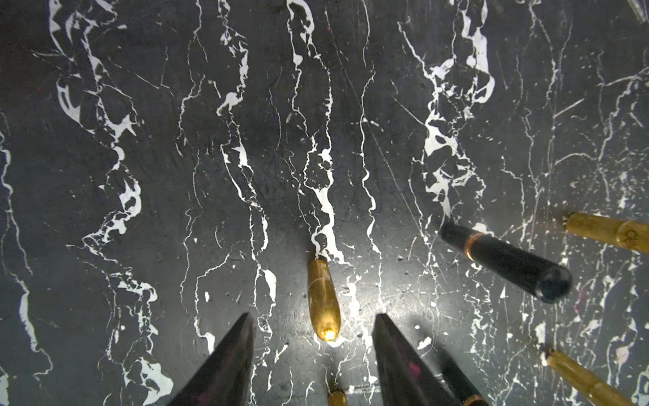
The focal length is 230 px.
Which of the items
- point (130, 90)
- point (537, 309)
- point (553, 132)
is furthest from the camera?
point (537, 309)

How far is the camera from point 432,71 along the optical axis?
17.4cm

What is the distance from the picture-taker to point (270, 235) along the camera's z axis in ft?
0.61

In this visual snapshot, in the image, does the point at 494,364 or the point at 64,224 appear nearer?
the point at 64,224

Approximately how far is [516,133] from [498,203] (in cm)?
5.5

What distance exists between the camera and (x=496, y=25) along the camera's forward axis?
172 millimetres

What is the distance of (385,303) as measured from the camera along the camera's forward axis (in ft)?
0.65

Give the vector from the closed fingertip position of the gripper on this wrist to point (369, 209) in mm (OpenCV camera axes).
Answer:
(43, -42, 91)

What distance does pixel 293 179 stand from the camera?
0.18 meters

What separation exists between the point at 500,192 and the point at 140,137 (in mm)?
289

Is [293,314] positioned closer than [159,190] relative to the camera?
No

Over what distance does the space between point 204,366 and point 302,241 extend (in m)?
0.12

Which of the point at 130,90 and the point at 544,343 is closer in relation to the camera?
the point at 130,90

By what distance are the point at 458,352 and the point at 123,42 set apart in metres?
0.36

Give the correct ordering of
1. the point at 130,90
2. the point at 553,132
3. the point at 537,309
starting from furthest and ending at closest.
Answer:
the point at 537,309 > the point at 553,132 > the point at 130,90

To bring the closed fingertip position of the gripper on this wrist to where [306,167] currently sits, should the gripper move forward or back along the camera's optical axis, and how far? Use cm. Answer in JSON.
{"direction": "forward", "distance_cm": 8.3}

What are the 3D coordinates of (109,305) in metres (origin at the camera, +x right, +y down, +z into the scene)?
(-0.170, 0.082, 0.185)

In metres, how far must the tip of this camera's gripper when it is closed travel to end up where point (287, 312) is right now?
0.11

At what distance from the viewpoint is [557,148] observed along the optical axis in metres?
0.19

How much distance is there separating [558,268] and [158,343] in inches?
11.03

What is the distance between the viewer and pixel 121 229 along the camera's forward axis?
0.18 m

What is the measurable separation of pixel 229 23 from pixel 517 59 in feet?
0.72

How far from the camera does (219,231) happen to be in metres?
0.18

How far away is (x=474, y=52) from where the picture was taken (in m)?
0.17

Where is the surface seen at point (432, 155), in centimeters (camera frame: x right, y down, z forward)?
(9.3, -3.2, 18.3)

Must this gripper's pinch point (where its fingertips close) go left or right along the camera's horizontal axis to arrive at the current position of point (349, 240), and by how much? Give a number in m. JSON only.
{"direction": "right", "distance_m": 0.027}

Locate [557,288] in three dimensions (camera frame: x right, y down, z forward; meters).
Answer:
(0.122, 0.043, 0.115)
